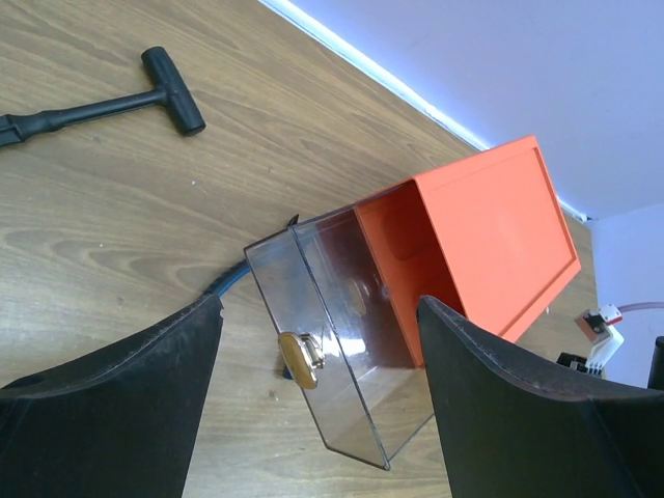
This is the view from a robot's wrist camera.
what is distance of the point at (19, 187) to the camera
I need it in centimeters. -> 27.4 centimeters
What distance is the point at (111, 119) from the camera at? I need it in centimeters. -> 32.0 centimeters
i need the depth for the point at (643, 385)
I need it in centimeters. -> 76.8 centimeters
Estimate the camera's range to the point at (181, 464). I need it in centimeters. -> 11.0 centimeters
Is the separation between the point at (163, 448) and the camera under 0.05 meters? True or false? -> false
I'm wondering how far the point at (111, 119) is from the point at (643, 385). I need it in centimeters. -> 95.9 centimeters
